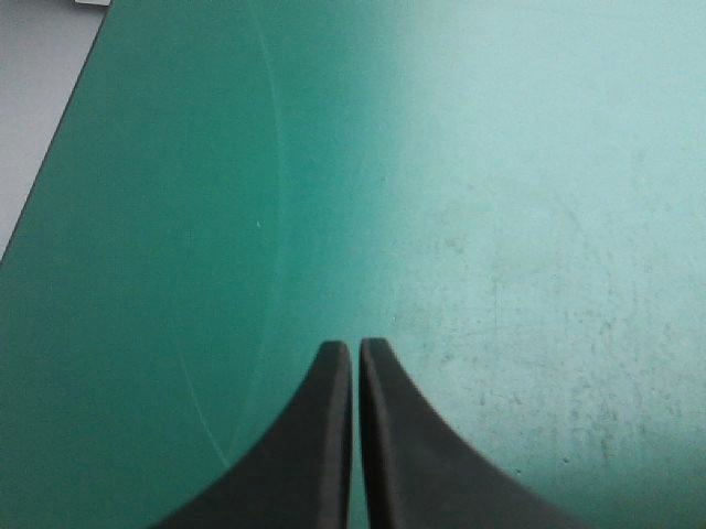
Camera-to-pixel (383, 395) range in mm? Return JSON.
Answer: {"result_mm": 91}
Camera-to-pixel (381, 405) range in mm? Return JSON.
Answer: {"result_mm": 88}
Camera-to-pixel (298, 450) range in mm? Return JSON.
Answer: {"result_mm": 76}
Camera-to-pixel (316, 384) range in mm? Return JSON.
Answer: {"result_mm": 95}
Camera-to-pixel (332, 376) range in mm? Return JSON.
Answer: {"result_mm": 98}
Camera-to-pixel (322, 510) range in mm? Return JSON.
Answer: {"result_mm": 61}
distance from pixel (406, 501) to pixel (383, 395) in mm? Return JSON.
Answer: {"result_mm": 29}
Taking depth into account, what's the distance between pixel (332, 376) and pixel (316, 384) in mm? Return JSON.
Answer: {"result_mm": 4}
